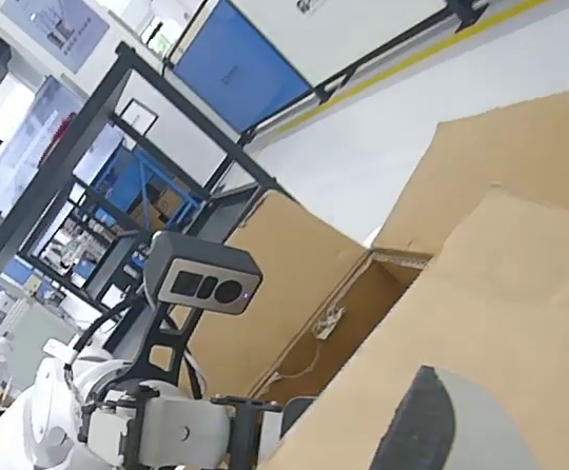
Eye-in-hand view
In the depth comparison of the spot at pixel (347,314) and the spot at pixel (464,103), the closer one is the spot at pixel (347,314).
Looking through the camera, the spot at pixel (357,443) is about 250 mm away.
The spot at pixel (48,392) sits 355 mm from the camera.
The spot at pixel (351,336) sits 506 mm from the camera.
From where the picture was taken, the spot at pixel (255,463) is about 275 mm away.
The camera is separated from the spot at pixel (536,22) by 2415 mm.
